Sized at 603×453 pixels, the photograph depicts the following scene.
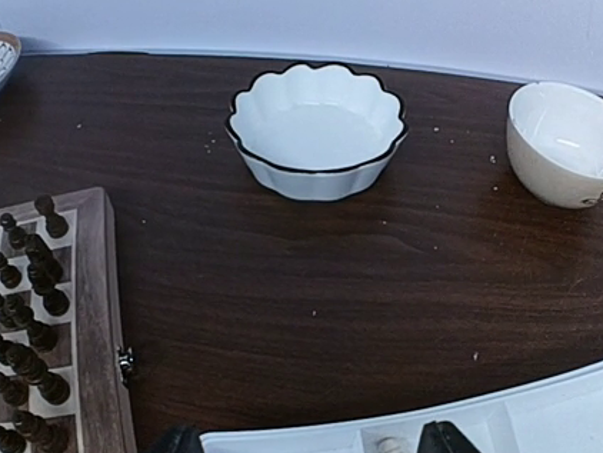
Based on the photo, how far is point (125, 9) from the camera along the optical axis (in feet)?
1.67

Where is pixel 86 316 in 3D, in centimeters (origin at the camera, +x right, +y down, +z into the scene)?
(-13.3, 5.7, 27.8)

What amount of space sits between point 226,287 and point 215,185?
9.7cm

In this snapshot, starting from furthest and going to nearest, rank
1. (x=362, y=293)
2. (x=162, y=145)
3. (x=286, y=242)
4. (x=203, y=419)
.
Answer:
(x=162, y=145)
(x=286, y=242)
(x=362, y=293)
(x=203, y=419)

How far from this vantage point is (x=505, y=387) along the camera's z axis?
0.27m

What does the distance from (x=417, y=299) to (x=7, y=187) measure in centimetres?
35.7

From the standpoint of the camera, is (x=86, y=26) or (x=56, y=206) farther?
(x=86, y=26)

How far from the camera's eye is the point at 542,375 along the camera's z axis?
27.5 centimetres

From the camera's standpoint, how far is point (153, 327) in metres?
0.30

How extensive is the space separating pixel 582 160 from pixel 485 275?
15.1 centimetres

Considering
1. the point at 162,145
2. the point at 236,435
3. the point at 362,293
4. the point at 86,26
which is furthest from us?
the point at 86,26

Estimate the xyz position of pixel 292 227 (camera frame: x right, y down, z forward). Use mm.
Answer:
(-7, 1, 354)

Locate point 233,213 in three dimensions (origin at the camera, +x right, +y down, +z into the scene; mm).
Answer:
(-51, -9, 362)

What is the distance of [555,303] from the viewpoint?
0.31 m

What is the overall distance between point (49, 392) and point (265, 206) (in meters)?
0.20

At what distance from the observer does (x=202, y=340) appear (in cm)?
29.6

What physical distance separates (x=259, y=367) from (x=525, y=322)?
0.18m

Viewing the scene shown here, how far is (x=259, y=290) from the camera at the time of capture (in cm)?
31.9

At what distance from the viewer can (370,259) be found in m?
0.34

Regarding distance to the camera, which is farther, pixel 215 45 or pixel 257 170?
pixel 215 45

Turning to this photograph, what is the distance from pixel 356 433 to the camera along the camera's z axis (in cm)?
22.7

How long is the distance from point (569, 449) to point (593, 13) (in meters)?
0.44

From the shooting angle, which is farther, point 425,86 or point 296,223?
point 425,86
